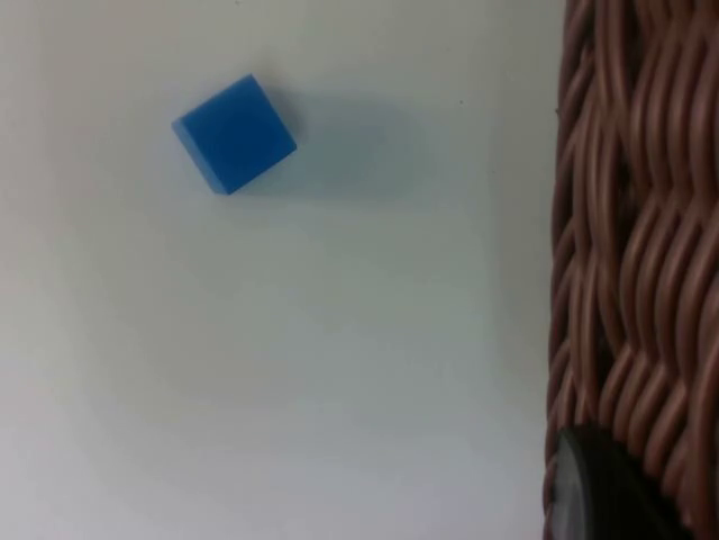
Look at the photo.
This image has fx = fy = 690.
Query: What depth would a depth sensor at the camera report for the small blue block @ (234,134)?
Result: 241 mm
Query: How far away from the viewer does the surface at (10,53) sit?
Result: 236 mm
Query: Quick one: depth of the surface at (2,357)?
Result: 245 mm
Query: depth of the surface at (518,123)
Result: 309 mm
Query: Estimate how far from the lens the surface at (404,273) is.
Result: 296 mm
Query: The surface at (316,96) — depth?
Result: 275 mm
